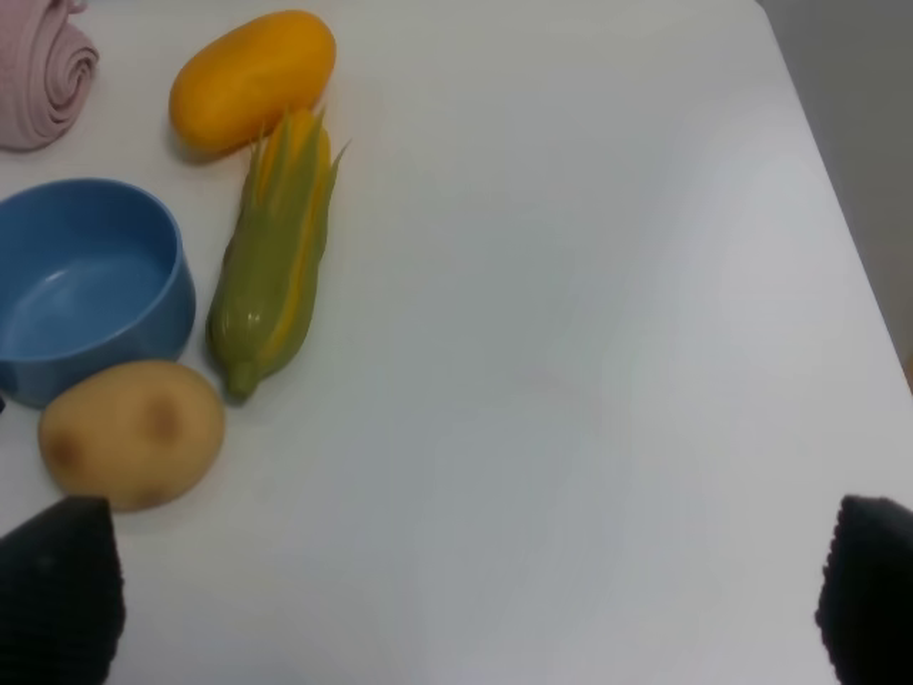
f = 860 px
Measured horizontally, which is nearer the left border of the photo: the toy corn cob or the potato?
the potato

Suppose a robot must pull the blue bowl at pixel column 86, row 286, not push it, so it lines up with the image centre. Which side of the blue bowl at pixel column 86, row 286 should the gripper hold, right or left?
right

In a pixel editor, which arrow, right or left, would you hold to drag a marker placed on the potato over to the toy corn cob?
right

